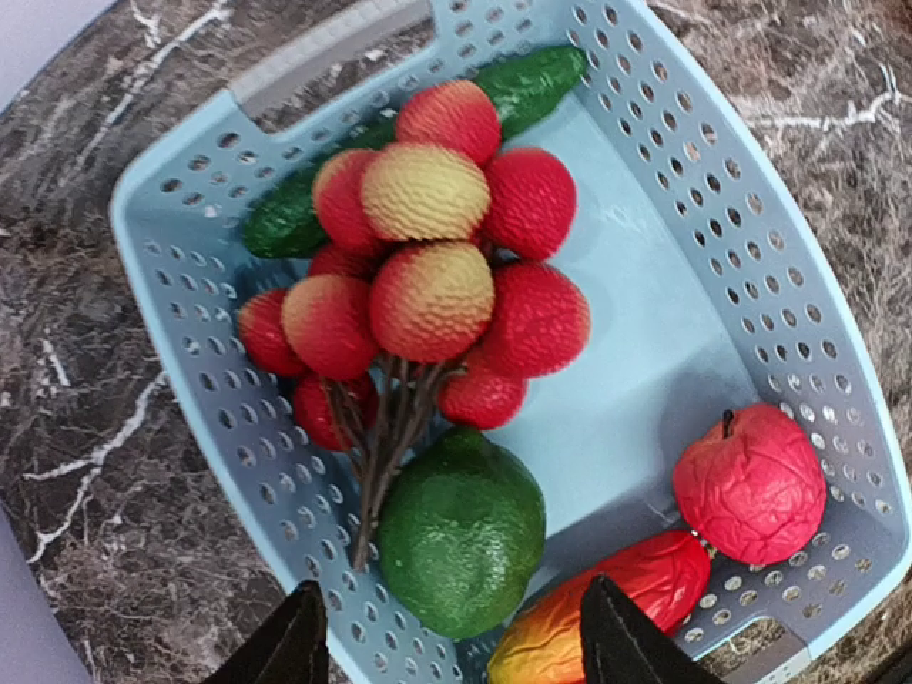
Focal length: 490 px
Query: If the robot must leave behind whichever item appears nearer the top of the photo, which of the green cucumber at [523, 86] or the avocado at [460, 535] does it take?
Result: the avocado
Query: Sliding a ruler held flat across the picture from its top edge downward, which of the avocado or the green cucumber does the ruler reach first?
Result: the green cucumber
